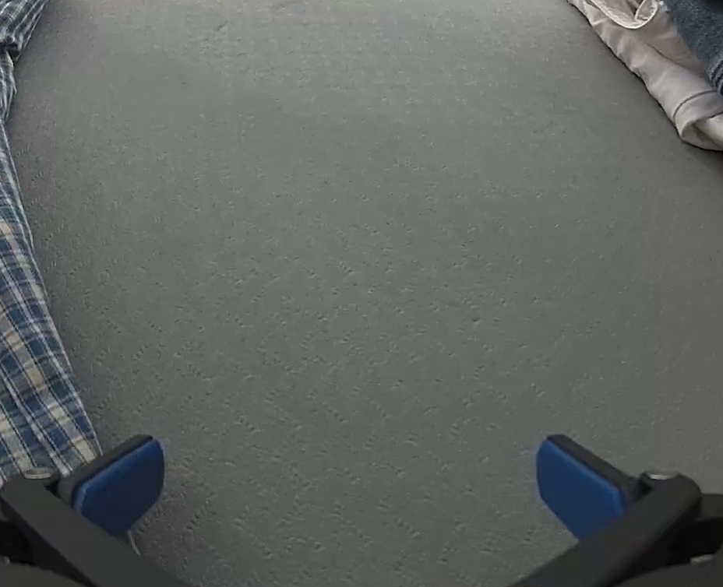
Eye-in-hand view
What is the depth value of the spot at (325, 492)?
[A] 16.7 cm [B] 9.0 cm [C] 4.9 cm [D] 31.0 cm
[A]
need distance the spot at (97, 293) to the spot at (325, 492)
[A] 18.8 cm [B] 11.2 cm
[B]
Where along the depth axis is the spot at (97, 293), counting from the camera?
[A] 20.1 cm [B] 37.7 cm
[A]
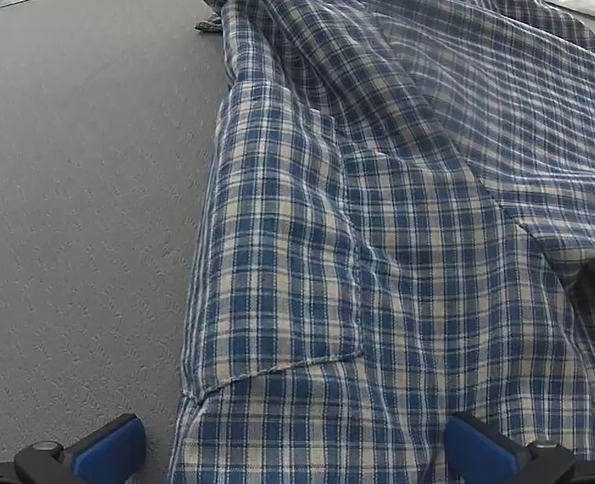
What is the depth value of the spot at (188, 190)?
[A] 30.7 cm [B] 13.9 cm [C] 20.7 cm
[C]
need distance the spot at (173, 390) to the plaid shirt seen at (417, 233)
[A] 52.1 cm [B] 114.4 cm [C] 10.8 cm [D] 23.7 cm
[C]
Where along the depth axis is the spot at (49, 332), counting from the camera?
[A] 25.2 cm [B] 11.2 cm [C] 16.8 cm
[C]
